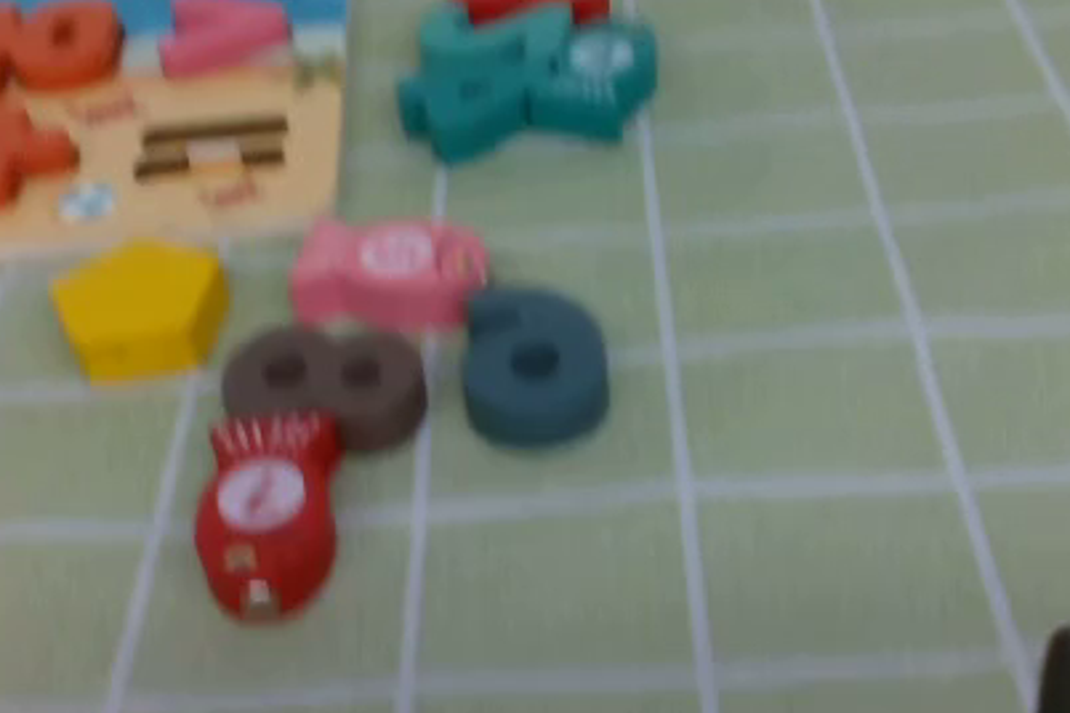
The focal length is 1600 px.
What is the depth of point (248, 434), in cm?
29.4
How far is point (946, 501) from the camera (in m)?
0.279
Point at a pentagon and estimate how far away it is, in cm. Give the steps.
Position in the image: (142, 301)
Endpoints: (59, 322), (230, 295)
Span in pixels = √((230 − 59)² + (322 − 295)²) = 173 px
Real span ≈ 3.5 cm
Depth = focal length × real span / span in pixels = 1600 × 3.5 / 173 = 32.4 cm
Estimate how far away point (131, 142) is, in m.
0.383
